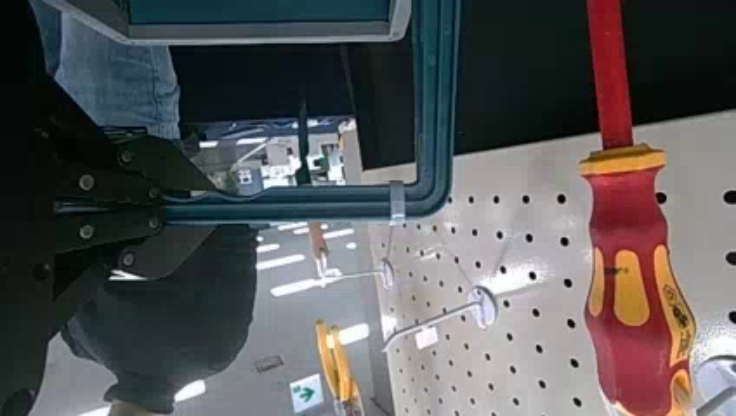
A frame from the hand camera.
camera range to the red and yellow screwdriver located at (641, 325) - 12.6 cm.
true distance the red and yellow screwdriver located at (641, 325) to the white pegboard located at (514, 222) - 16.5 cm.
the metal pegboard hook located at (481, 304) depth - 33.0 cm.
